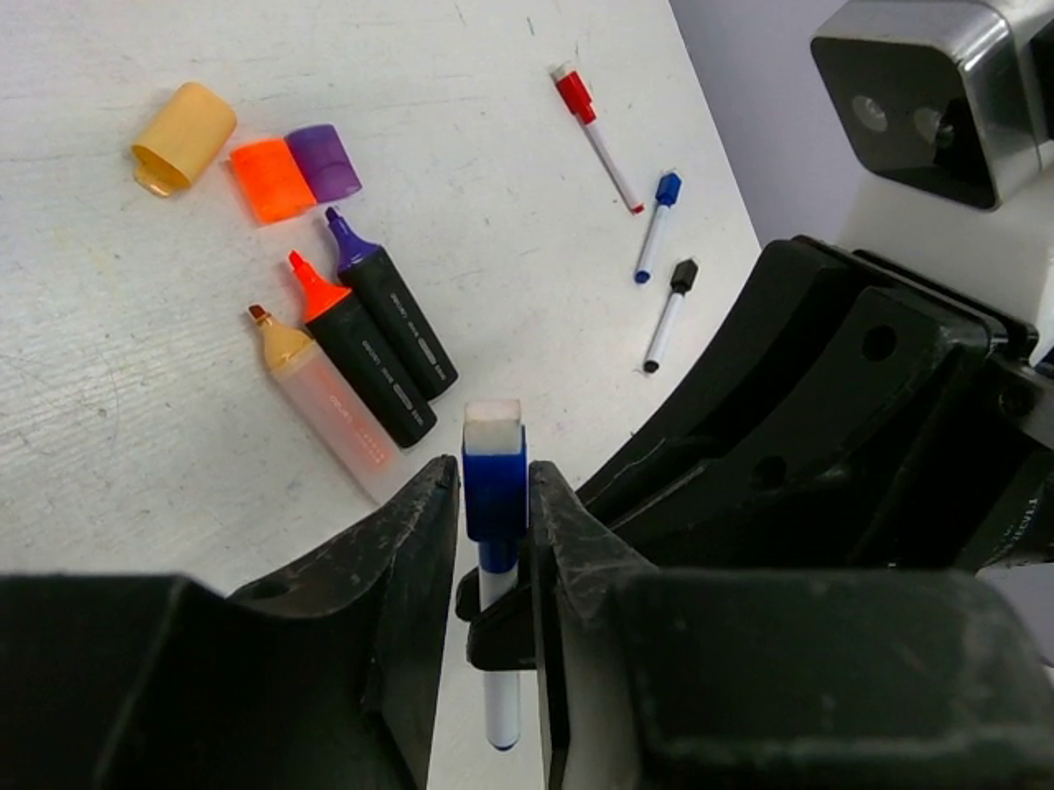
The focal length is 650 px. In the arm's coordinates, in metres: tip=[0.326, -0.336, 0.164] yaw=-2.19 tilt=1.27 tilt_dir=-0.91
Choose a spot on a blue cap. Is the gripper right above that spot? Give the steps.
Blue cap: pixel (496, 453)
Going straight down, the gripper lands at: (245, 517)
Error right in the picture: about -0.014 m, after correcting for the viewing angle (in raw pixels, the point is right of the landing spot)
Error up in the picture: about 0.000 m
Picture right, in the arm's axes = (cos(yaw), sin(yaw)) = (cos(-2.19), sin(-2.19)) = (-0.580, -0.814)
Picture up, in the arm's axes = (-sin(yaw), cos(yaw)) = (0.814, -0.580)
Move = error right * picture right + error up * picture up = -0.014 * (-0.580, -0.814) + 0.000 * (0.814, -0.580) = (0.008, 0.011) m
Target = tip + move = (0.326, -0.336) + (0.008, 0.011) = (0.334, -0.325) m
Distance to move = sqrt(0.008^2 + 0.011^2) = 0.014 m
Lined up (within 0.02 m)? 0.014 < 0.02, so yes
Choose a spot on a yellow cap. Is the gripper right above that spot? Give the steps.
Yellow cap: pixel (183, 139)
Going straight down, the gripper lands at: (245, 517)
Error right in the picture: about -0.048 m
Error up in the picture: about 0.138 m
Picture right, in the arm's axes = (cos(yaw), sin(yaw)) = (cos(-2.19), sin(-2.19)) = (-0.580, -0.814)
Picture up, in the arm's axes = (-sin(yaw), cos(yaw)) = (0.814, -0.580)
Move = error right * picture right + error up * picture up = -0.048 * (-0.580, -0.814) + 0.138 * (0.814, -0.580) = (0.140, -0.041) m
Target = tip + move = (0.326, -0.336) + (0.140, -0.041) = (0.466, -0.377) m
Distance to move = sqrt(0.140^2 + (-0.041)^2) = 0.146 m
Lined up (within 0.02 m)? 0.146 >= 0.02, so no
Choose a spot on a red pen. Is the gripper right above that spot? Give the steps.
Red pen: pixel (593, 134)
Going straight down, the gripper lands at: (245, 517)
Error right in the picture: about 0.201 m
Error up in the picture: about 0.273 m
Picture right, in the arm's axes = (cos(yaw), sin(yaw)) = (cos(-2.19), sin(-2.19)) = (-0.580, -0.814)
Picture up, in the arm's axes = (-sin(yaw), cos(yaw)) = (0.814, -0.580)
Move = error right * picture right + error up * picture up = 0.201 * (-0.580, -0.814) + 0.273 * (0.814, -0.580) = (0.106, -0.322) m
Target = tip + move = (0.326, -0.336) + (0.106, -0.322) = (0.432, -0.658) m
Distance to move = sqrt(0.106^2 + (-0.322)^2) = 0.339 m
Lined up (within 0.02 m)? 0.339 >= 0.02, so no
